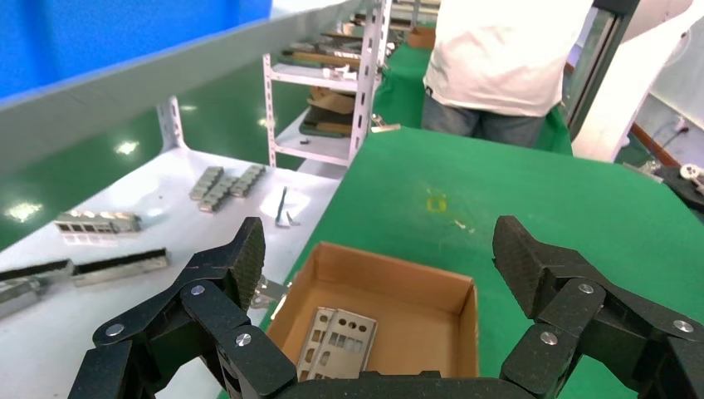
The surface at x=379, y=381 and the surface at x=148, y=130 sit about 245 cm from each other.
The segment joining the surface at x=2, y=207 and the surface at x=588, y=105 has a length of 262 cm.
The surface at x=525, y=40 lies at roughly 89 cm from the camera.
A string stretched from the surface at x=394, y=81 to the surface at x=525, y=40 would measure 46 cm.
Judging by eye, the surface at x=2, y=207 is 150 cm from the camera.
The surface at x=379, y=381 is at a depth of 7 cm.
